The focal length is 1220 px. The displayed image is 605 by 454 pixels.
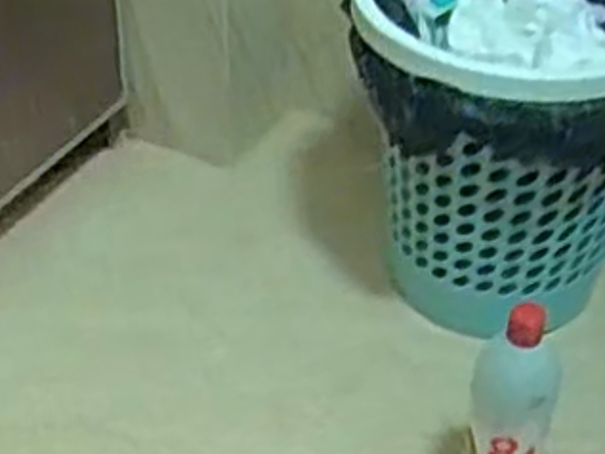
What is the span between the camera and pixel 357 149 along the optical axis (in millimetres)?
1226

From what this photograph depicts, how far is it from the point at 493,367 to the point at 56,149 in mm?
543

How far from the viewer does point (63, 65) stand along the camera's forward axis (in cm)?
116.2

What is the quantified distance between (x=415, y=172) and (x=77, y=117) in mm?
383

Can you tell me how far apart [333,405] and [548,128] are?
280 millimetres

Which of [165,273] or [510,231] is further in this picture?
[165,273]

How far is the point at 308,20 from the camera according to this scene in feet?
3.886

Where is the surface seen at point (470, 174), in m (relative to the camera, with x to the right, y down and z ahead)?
(0.128, -0.040, 0.928)

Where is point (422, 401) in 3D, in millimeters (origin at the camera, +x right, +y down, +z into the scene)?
(98, 142, 980)

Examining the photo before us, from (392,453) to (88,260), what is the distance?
0.352 metres

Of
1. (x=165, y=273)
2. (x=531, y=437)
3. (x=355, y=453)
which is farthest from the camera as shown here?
(x=165, y=273)

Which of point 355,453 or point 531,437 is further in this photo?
point 355,453

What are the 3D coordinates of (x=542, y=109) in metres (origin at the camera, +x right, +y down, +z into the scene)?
(0.173, -0.084, 0.876)

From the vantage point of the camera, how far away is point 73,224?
3.825 feet

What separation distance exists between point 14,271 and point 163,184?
17.3 centimetres

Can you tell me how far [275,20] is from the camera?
1180mm

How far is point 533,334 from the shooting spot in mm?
813

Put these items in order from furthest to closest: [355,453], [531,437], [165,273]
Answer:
1. [165,273]
2. [355,453]
3. [531,437]

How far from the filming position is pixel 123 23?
1172 mm

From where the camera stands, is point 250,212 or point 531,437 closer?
point 531,437

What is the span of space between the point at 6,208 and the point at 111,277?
16.0 centimetres

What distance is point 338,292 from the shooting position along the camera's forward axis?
107.2 centimetres

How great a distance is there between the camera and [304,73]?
1204mm
